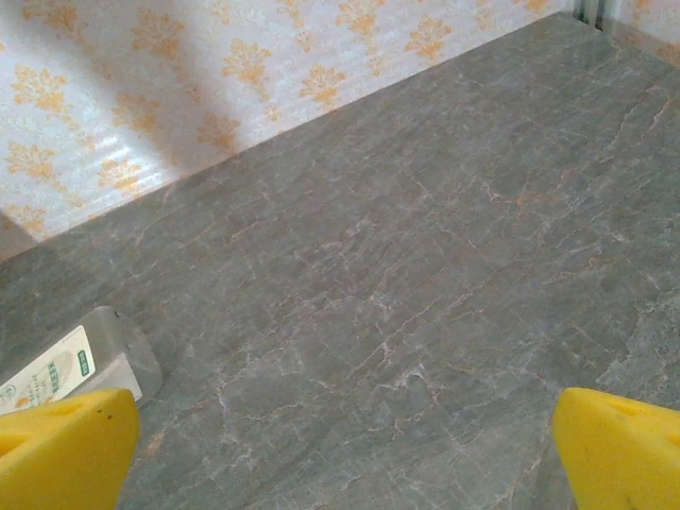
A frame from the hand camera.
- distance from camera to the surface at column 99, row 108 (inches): 18.6
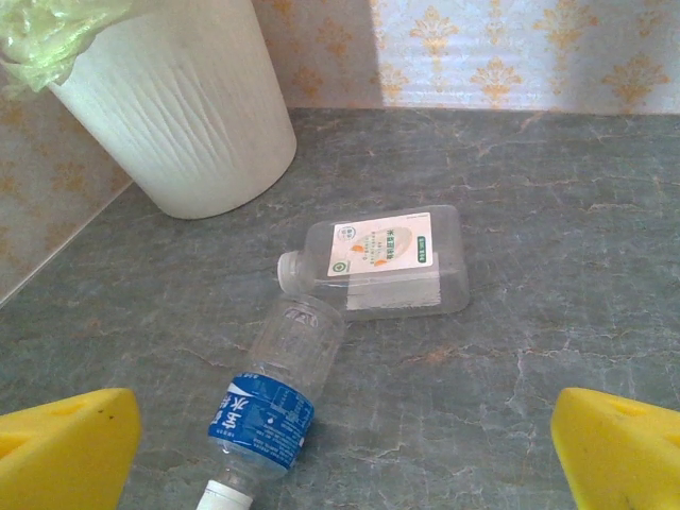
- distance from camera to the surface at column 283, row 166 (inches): 21.5
